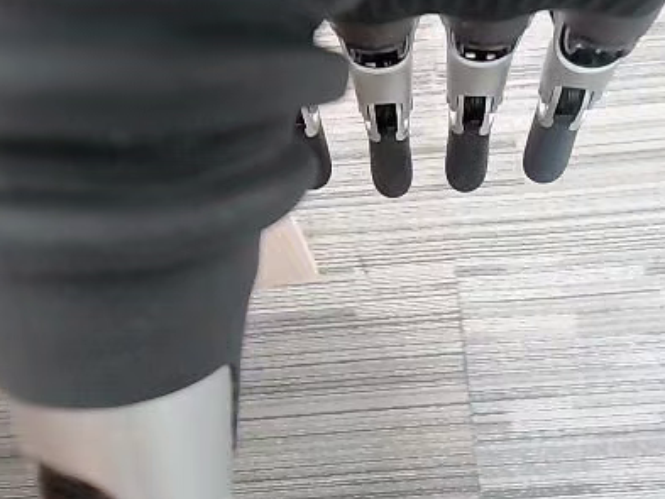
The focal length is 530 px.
Relative to the camera, the point at [472, 56] is deeper than the point at [197, 288] by 9 centimetres.
The point at [269, 17] lies at a distance from the point at [604, 110] of about 80 centimetres.
Of the two, the point at [604, 110] and the point at [269, 17], the one nearest the camera is the point at [269, 17].
The distance between the camera and the point at [132, 386] comes out to 6 centimetres.
Between the point at [591, 252] and the point at [141, 427], the greater distance from the camera belongs to the point at [591, 252].
